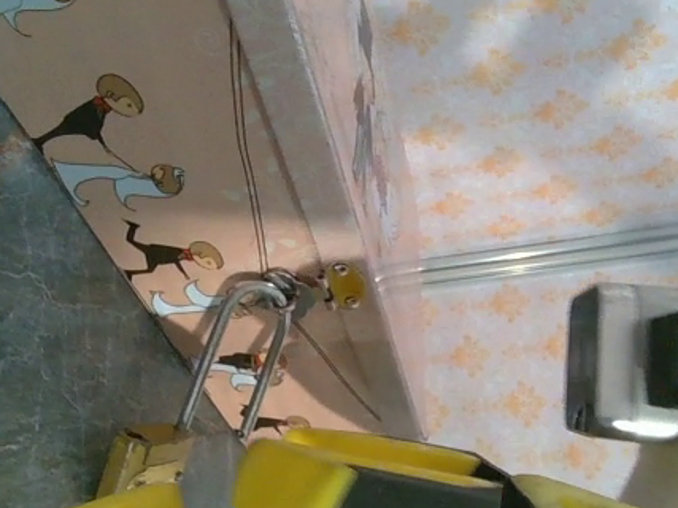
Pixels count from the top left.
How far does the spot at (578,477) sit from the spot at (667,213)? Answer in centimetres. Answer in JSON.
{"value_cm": 35.6}
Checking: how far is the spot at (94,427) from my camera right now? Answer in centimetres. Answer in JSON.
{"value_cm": 18.9}
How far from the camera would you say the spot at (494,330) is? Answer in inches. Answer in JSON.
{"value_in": 33.4}
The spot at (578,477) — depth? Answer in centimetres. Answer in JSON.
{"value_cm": 73.2}
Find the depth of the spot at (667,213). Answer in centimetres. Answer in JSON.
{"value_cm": 80.5}
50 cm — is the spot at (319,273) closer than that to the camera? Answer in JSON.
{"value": true}
